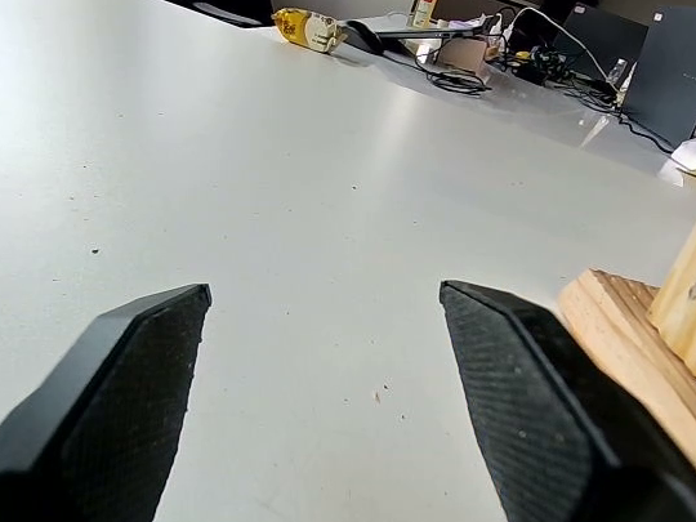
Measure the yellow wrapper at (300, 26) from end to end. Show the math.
Physical size ≈ 10.6 cm
Opposite edges: (272, 17), (341, 40)
Size in the image = √((341 − 272)² + (40 − 17)²) = 73 px
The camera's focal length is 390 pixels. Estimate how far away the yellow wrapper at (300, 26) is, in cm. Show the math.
Distance from the camera = focal length × physical size / size in the image = 390 × 10.6 / 73 = 56.6 cm
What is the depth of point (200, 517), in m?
0.096
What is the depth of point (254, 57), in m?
0.458
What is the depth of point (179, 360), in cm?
8.2
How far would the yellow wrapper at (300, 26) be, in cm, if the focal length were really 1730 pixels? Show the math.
Distance from the camera = focal length × physical size / size in the image = 1730 × 10.6 / 73 = 251.2 cm
